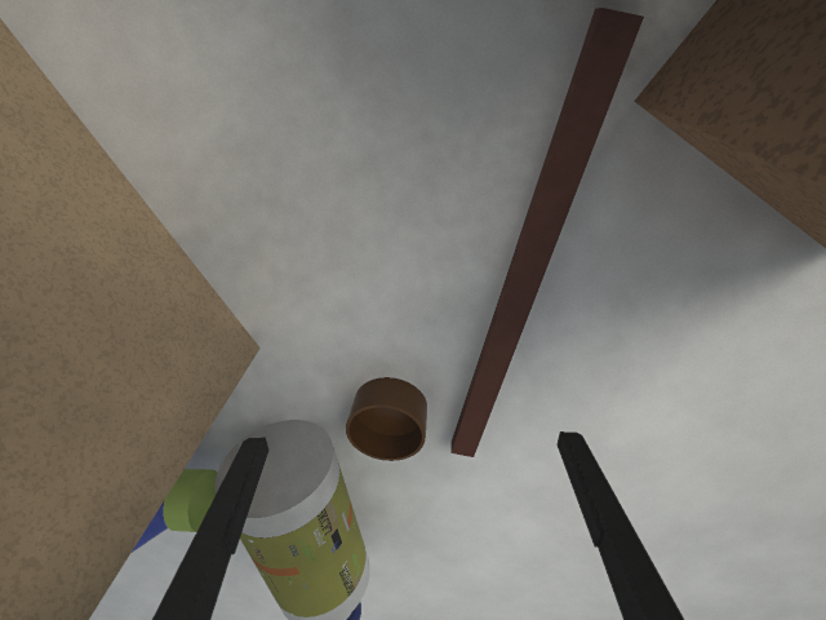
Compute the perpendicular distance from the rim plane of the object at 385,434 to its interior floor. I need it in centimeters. 1.4 cm
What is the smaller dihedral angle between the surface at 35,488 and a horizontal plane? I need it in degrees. 90°
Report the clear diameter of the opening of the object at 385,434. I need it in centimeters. 3.5 cm
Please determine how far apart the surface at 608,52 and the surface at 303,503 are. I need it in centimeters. 20.6 cm
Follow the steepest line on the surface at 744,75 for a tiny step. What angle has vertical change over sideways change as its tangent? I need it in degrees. 90°
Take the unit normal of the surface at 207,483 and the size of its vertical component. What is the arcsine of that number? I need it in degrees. 0°
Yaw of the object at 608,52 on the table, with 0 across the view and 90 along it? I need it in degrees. 80°
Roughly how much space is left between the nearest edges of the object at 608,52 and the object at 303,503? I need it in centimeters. 5.8 cm
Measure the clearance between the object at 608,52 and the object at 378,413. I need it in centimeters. 1.7 cm
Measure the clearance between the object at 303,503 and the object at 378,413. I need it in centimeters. 1.0 cm
